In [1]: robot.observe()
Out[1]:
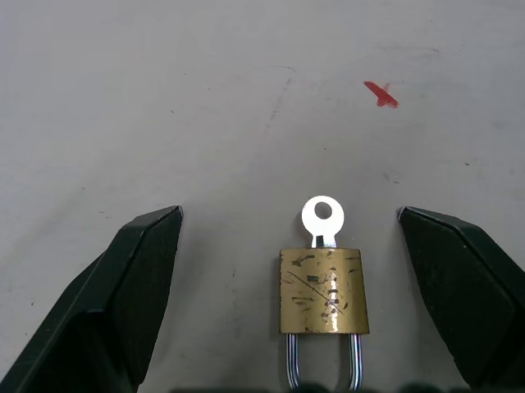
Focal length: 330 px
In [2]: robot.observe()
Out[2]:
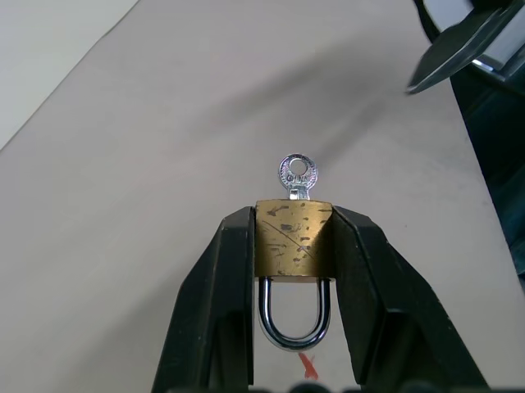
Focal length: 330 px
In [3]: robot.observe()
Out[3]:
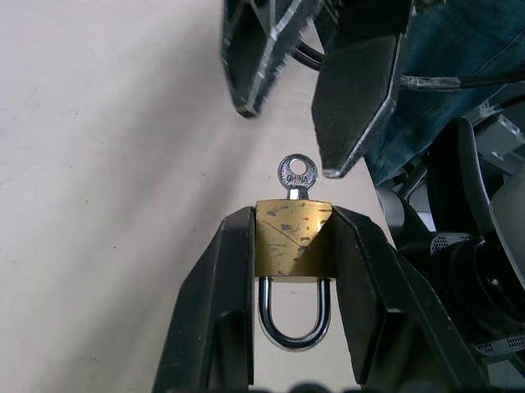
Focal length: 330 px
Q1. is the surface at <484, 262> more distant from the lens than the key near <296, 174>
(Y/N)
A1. Y

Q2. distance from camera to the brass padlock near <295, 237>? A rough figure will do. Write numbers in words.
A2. four inches

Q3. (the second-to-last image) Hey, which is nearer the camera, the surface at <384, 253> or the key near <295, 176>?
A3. the surface at <384, 253>

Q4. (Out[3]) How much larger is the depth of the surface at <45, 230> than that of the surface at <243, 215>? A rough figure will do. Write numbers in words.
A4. three inches

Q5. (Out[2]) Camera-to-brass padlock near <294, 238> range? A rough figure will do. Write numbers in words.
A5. four inches

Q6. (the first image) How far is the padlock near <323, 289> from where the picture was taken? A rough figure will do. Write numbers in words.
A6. three inches

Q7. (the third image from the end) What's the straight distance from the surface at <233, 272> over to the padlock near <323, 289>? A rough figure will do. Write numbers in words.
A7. one inch

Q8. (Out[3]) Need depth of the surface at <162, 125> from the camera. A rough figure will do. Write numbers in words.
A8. eight inches

